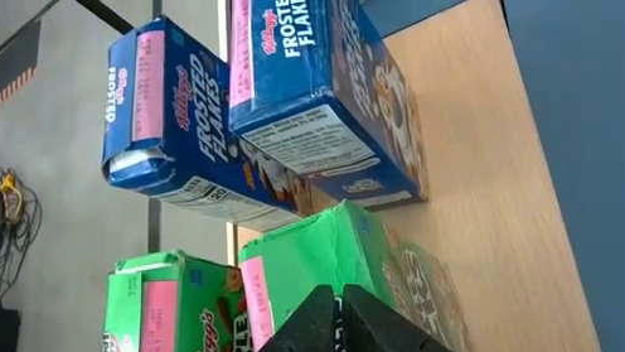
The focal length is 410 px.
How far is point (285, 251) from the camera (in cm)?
11.7
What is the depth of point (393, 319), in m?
0.082
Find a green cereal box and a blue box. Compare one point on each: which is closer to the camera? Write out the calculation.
Green cereal box: at (337, 250), depth ≈ 11.1 cm
Blue box: at (177, 158), depth ≈ 17.2 cm
Comparison: 11.1 < 17.2
Answer: green cereal box
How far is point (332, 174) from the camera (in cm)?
18.2
